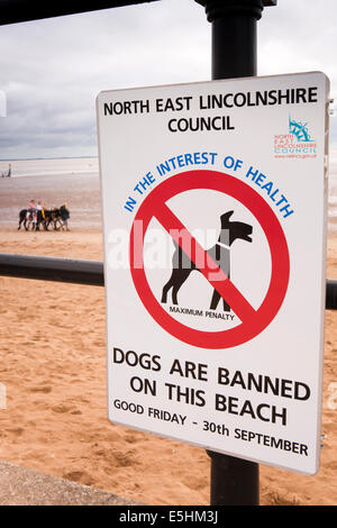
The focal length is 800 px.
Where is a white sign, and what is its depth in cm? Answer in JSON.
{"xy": [216, 264], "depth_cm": 126.3}
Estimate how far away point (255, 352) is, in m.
1.266
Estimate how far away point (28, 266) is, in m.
1.563
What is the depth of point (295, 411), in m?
1.253
